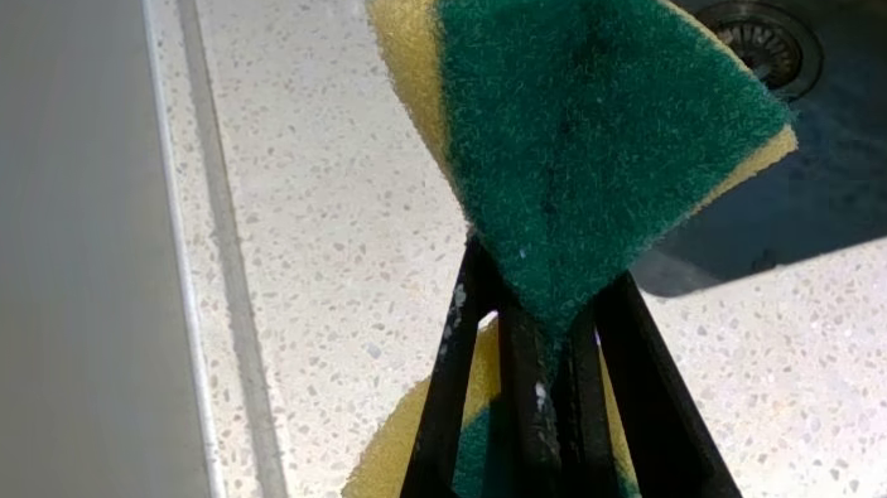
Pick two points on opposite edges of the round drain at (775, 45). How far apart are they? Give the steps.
True size ≈ 10.5 cm
Endpoints: (730, 1), (814, 84)
Size in pixels = sqrt((814 - 730)^2 + (84 - 1)^2) = 118 px
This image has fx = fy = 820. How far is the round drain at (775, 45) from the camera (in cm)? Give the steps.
Depth = focal length * true size / size in pixels = 820 * 10.5 / 118 = 73.0 cm
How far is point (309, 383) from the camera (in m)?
0.328
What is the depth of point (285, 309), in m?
0.345
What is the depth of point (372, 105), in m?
0.400
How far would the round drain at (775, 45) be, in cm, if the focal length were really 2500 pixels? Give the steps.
Depth = focal length * true size / size in pixels = 2500 * 10.5 / 118 = 222.5 cm
